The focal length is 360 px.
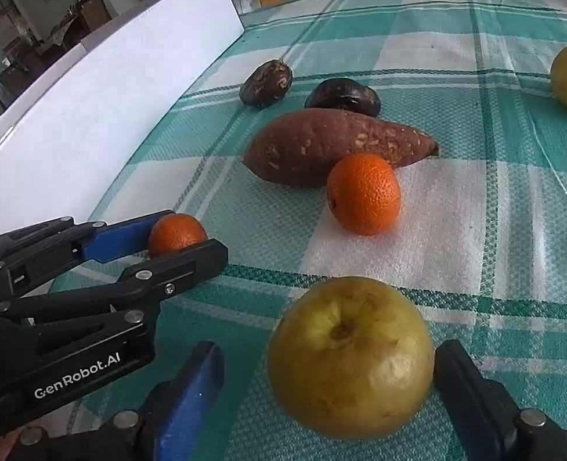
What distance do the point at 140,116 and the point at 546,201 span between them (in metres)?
0.313

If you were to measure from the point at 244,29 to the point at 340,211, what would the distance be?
0.379m

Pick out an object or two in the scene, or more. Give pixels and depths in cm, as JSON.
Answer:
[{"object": "yellow-green apple", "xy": [351, 356], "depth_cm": 8.2}]

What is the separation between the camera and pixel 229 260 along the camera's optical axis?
0.176 metres

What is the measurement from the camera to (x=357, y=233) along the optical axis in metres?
0.146

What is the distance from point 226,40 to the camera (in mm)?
388

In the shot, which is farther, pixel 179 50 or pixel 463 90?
pixel 179 50

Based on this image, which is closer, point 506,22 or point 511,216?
point 511,216

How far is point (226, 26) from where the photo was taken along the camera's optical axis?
383 mm

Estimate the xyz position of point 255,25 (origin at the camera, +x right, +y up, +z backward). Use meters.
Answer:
(-0.046, 0.277, -0.426)

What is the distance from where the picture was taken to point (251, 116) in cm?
25.8

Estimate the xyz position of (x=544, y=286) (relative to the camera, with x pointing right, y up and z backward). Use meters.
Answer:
(0.099, -0.020, -0.108)

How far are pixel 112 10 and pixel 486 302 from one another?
4623 millimetres

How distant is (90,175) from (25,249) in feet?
0.433

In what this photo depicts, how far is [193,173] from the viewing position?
9.30 inches

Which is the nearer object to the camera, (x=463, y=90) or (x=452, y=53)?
(x=463, y=90)

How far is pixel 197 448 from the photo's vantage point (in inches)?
4.72

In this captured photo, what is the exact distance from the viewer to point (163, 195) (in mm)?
233
